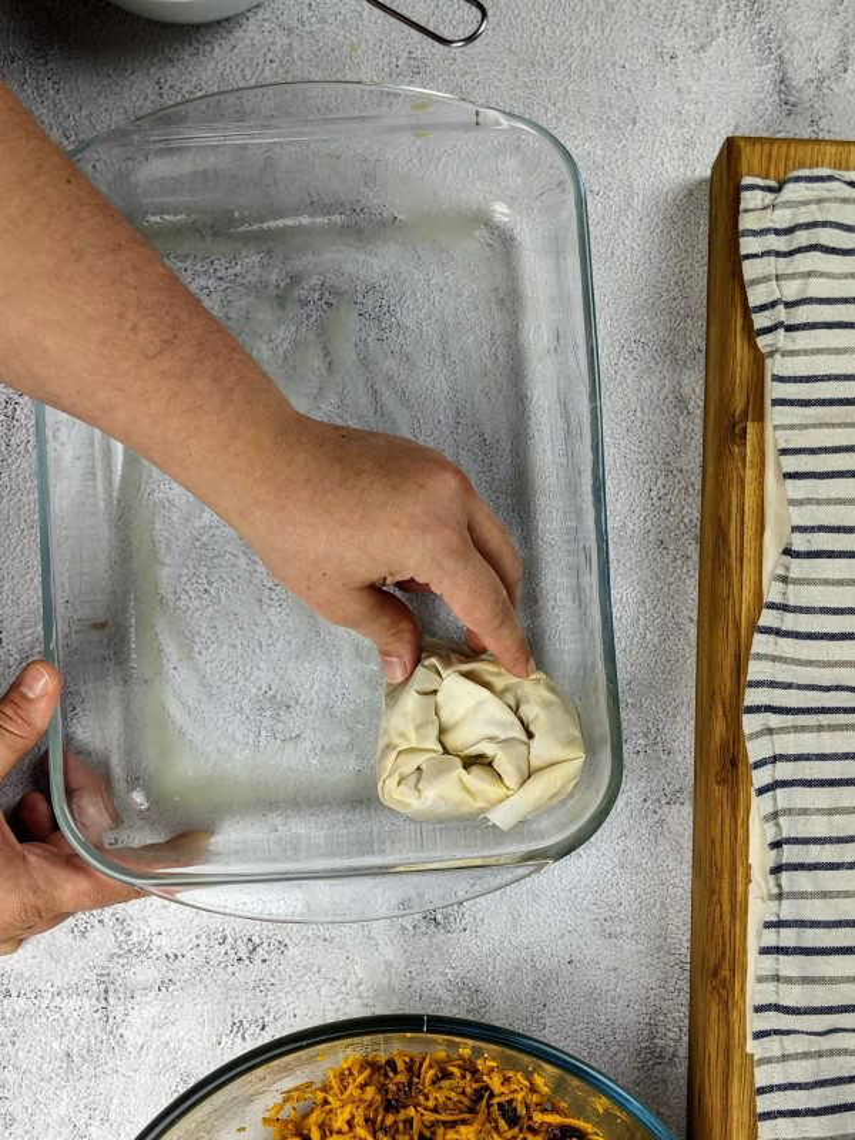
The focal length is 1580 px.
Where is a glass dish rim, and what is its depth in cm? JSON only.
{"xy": [600, 536], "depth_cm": 69.7}
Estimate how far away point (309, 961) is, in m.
0.761
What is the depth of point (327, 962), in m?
0.761
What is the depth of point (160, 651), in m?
0.726
